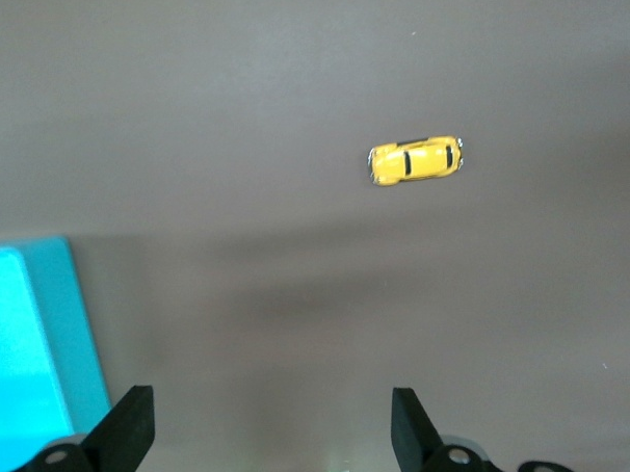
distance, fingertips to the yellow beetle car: 38.5 cm
